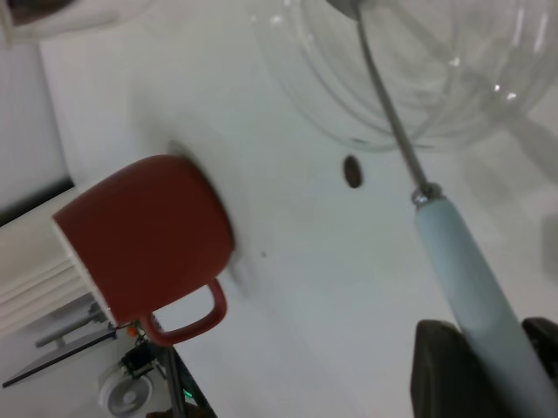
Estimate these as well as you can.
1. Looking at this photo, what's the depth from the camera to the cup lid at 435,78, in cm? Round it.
14
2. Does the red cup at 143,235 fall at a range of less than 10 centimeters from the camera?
No
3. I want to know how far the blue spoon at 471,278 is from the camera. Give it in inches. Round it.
4
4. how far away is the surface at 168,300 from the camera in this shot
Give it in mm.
331
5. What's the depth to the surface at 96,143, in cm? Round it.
58
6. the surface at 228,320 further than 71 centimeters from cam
No
